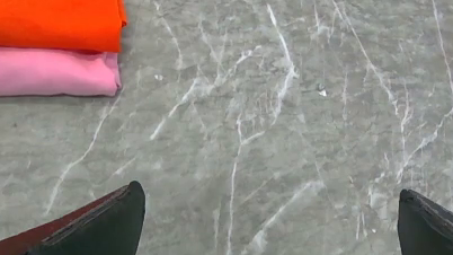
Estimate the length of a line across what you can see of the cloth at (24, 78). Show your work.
Real size ≈ 3.7 cm
Edges: (24, 49), (24, 95)
Apparent size = 95 − 49 = 46 px
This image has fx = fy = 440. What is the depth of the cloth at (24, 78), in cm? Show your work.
Depth = focal length × real size ÷ apparent size = 440 × 3.7 ÷ 46 = 35.4 cm
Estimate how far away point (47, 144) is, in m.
0.353
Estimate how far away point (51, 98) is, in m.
0.370
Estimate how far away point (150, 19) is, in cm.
44.6
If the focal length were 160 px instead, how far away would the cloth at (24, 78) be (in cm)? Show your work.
Depth = focal length × real size ÷ apparent size = 160 × 3.7 ÷ 46 = 12.9 cm
